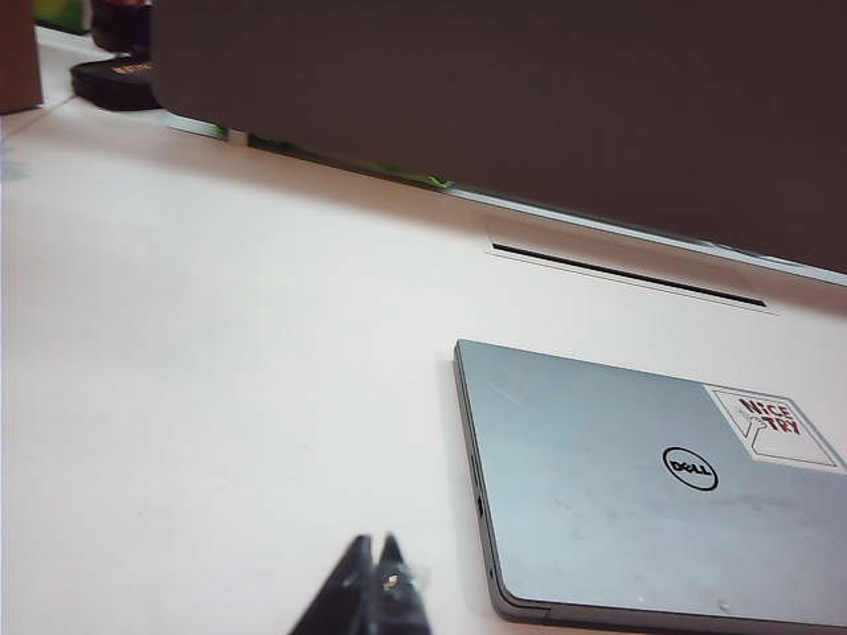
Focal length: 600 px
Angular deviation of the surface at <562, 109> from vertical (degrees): 2
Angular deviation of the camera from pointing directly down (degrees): 58
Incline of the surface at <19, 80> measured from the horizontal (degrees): 88
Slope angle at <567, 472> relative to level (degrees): 0
